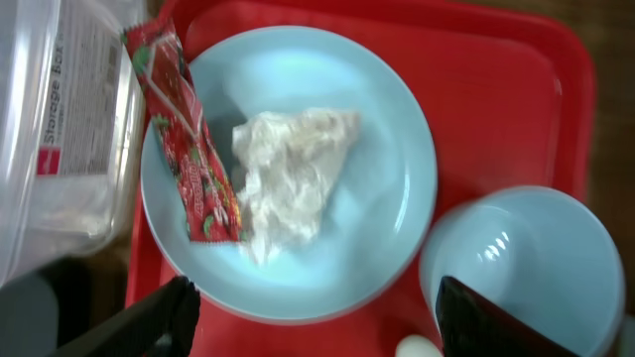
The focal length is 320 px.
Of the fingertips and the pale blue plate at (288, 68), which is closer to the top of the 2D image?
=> the pale blue plate at (288, 68)
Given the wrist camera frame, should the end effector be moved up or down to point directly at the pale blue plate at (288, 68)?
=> up
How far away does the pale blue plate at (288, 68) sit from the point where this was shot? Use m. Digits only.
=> 0.219
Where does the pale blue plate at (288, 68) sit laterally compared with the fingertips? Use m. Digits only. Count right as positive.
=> -0.020
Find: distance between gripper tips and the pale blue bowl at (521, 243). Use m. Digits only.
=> 0.204
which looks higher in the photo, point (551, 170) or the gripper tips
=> point (551, 170)
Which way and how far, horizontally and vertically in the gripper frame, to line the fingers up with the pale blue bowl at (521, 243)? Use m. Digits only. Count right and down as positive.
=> (0.149, 0.073)
